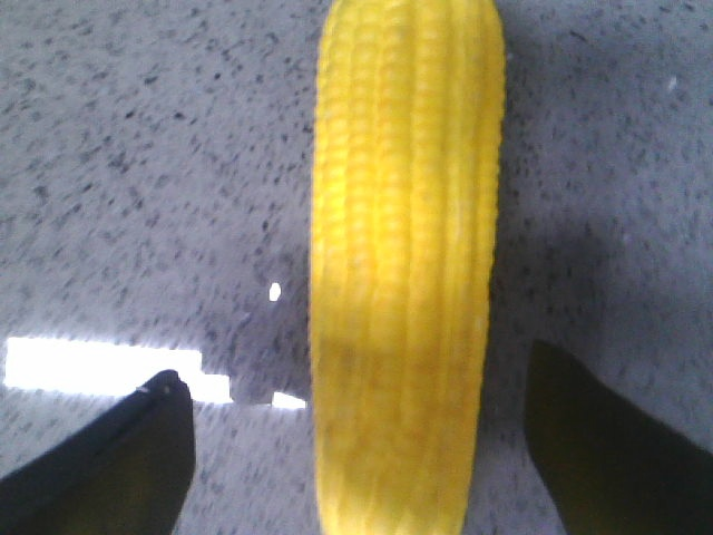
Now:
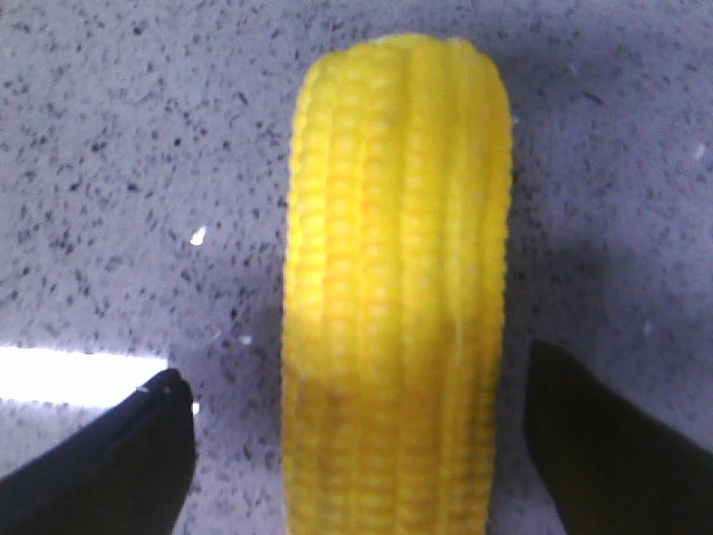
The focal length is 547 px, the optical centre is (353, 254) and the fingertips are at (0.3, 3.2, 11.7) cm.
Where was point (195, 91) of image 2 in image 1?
[233, 33]
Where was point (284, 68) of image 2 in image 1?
[310, 11]
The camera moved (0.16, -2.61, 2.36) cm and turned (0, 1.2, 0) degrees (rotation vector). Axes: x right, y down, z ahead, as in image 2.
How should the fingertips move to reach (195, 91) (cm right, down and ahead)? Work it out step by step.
Same point in image 1: (233, 33)
Lens distortion: small
Without the rotation = (233, 33) rotated by (0, -1.2, 0) degrees = (221, 32)
Parallax in y = 32 - 91 = -59 px
Pixels from centre = 32 - 254 = -222 px
Depth = (focal length * move down - pixels from centre * move ahead) / parallax = (547 * (-2.61) - (-222) * 2.36) / (-59) = (-1427.67 - (-523.92)) / (-59) = -903.75 / (-59) = 15.3 cm
Right of the camera = (x - centre x) * depth / focal length = (195 - 353) * 15.3 / 547 = -4.4 cm
Down from the camera = (y - centre y) * depth / focal length = (91 - 254) * 15.3 / 547 = -4.6 cm
Offset = (right, down, depth) - fingertips = (-4.4, -4.6, 15.3) - (0.3, 3.2, 11.7) = (-4.7, -7.8, 3.6) cm
Is that point where the fingertips would close? no
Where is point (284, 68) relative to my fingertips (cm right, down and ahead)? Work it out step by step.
Same point in image 1: (310, 11)
Lens distortion: small
Without the rotation = (310, 11) rotated by (0, -1.2, 0) degrees = (298, 11)
Parallax in y = 11 - 68 = -57 px
Pixels from centre = 11 - 254 = -243 px
Depth = (focal length * move down - pixels from centre * move ahead) / parallax = (547 * (-2.61) - (-243) * 2.36) / (-57) = (-1427.67 - (-573.48)) / (-57) = -854.19 / (-57) = 15.0 cm
Right of the camera = (x - centre x) * depth / focal length = (284 - 353) * 15.0 / 547 = -1.9 cm
Down from the camera = (y - centre y) * depth / focal length = (68 - 254) * 15.0 / 547 = -5.1 cm
Offset = (right, down, depth) - fingertips = (-1.9, -5.1, 15.0) - (0.3, 3.2, 11.7) = (-2.2, -8.3, 3.3) cm
Is that point where the fingertips would close? no
